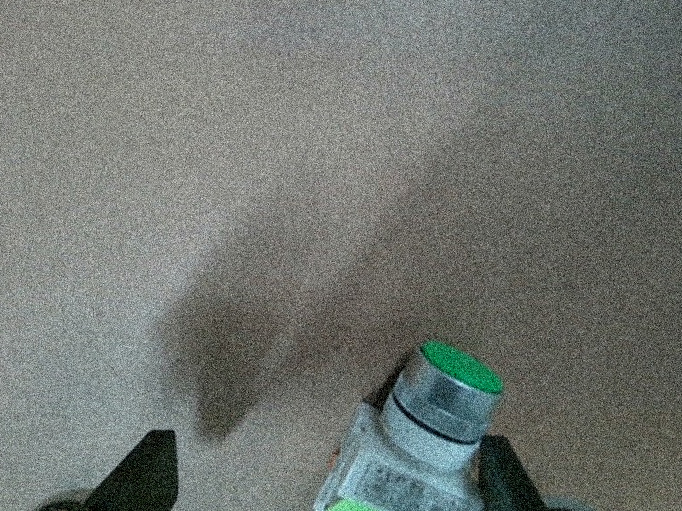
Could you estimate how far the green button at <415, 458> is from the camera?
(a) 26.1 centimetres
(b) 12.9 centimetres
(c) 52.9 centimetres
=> (b) 12.9 centimetres
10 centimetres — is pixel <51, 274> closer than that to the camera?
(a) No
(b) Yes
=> (a) No
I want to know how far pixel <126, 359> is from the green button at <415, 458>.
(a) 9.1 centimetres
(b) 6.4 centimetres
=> (a) 9.1 centimetres
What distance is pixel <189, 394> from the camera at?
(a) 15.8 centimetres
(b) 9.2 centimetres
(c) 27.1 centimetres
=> (a) 15.8 centimetres
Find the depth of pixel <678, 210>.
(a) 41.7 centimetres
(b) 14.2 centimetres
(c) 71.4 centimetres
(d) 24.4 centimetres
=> (b) 14.2 centimetres
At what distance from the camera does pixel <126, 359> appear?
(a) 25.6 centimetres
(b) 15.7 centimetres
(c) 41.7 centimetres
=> (b) 15.7 centimetres
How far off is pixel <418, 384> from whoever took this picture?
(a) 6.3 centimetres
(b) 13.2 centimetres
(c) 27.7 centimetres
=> (b) 13.2 centimetres
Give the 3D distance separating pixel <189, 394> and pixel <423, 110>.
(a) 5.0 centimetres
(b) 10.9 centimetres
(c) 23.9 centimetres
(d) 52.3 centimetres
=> (b) 10.9 centimetres
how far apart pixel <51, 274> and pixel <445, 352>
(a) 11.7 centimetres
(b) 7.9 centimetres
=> (a) 11.7 centimetres
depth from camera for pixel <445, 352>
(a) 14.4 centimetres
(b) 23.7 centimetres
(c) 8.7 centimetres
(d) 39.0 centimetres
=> (a) 14.4 centimetres
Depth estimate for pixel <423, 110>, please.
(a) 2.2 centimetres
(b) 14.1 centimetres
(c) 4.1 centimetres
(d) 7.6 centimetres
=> (b) 14.1 centimetres
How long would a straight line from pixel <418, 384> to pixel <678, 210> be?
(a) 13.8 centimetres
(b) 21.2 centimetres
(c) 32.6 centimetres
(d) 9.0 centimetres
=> (d) 9.0 centimetres
